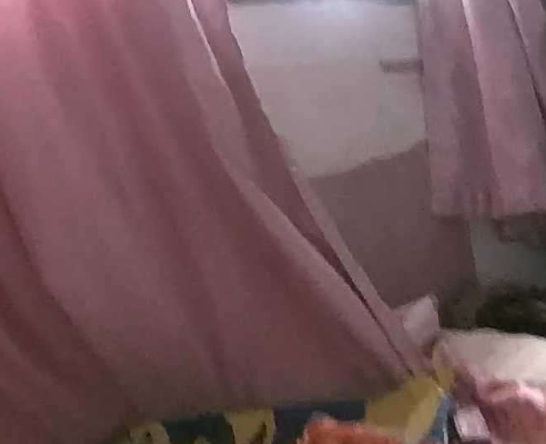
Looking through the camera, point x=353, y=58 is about 33.8 inches away.
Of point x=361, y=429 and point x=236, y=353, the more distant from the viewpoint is point x=236, y=353.
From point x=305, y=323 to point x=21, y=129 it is 14.1 inches.
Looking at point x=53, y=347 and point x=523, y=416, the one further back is point x=53, y=347.
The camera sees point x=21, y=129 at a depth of 23.6 inches.
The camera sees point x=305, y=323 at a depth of 24.7 inches.
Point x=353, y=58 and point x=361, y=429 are 23.4 inches apart.
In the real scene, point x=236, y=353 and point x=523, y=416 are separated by 12.3 inches, point to point.
